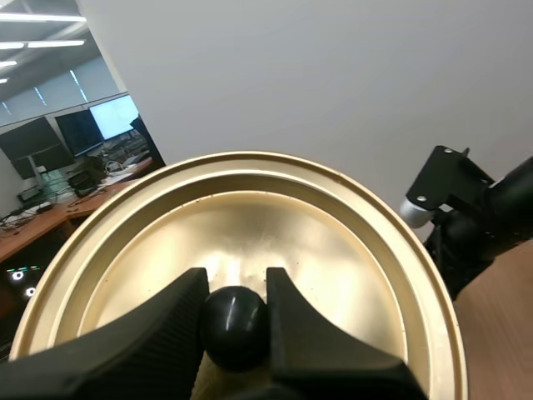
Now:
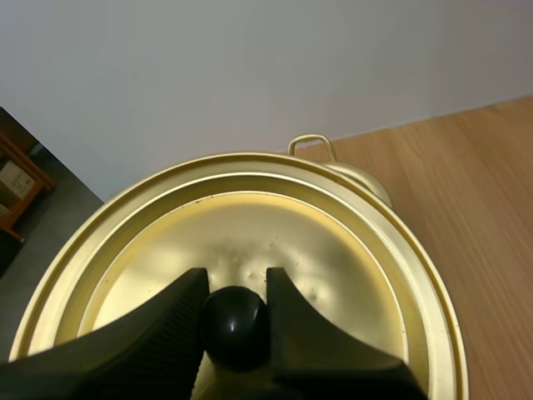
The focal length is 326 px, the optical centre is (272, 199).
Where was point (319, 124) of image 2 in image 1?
hidden
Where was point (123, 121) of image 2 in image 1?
hidden
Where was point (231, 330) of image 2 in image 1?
moved
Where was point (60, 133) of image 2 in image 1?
hidden
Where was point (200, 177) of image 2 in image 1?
moved
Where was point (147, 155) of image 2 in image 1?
hidden
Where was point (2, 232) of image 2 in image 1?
hidden
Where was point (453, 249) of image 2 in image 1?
[497, 344]
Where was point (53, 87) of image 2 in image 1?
hidden
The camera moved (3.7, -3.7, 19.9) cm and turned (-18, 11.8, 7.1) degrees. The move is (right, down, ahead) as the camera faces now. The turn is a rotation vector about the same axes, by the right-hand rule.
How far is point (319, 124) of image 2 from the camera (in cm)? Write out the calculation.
Same point in image 1: hidden, so can't triangulate
Estimated depth ≈ 47.9 cm
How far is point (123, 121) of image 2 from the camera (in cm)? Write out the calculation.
Same point in image 1: hidden, so can't triangulate
Estimated depth ≈ 48.7 cm
